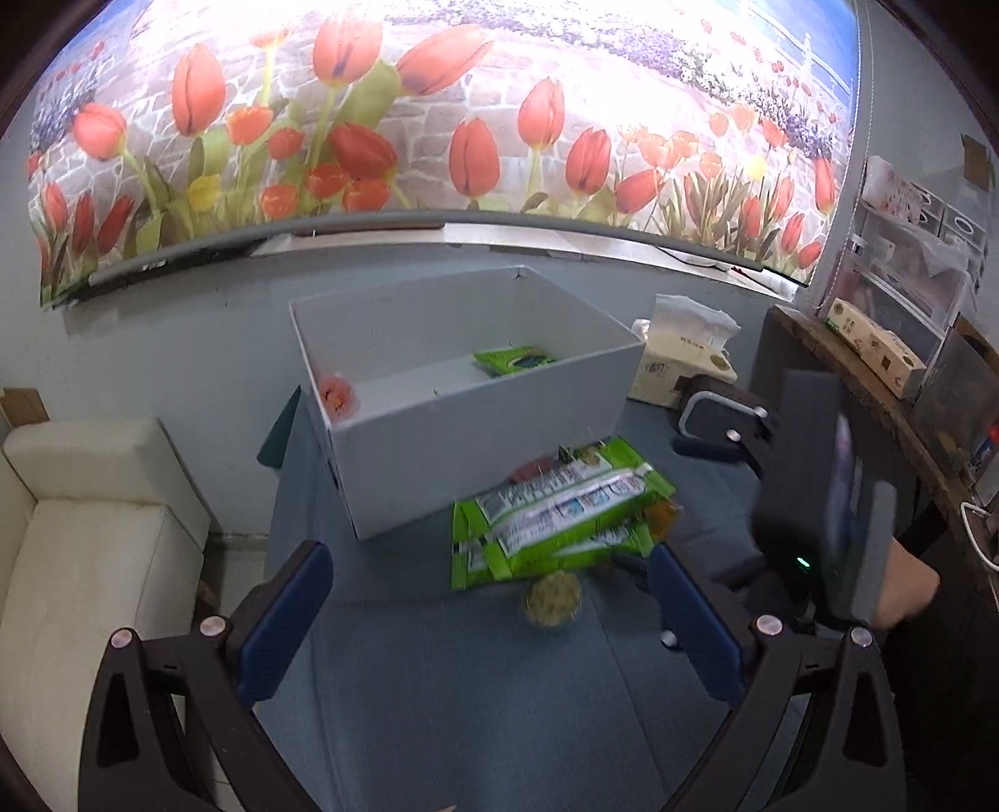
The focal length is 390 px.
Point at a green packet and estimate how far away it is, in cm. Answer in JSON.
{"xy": [504, 362], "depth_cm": 44.3}
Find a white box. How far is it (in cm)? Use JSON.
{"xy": [435, 432], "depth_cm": 25.1}
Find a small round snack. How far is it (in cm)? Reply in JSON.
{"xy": [553, 599], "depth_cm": 25.1}
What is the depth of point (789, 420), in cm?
12.2
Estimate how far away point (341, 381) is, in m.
0.37
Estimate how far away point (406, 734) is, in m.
0.18
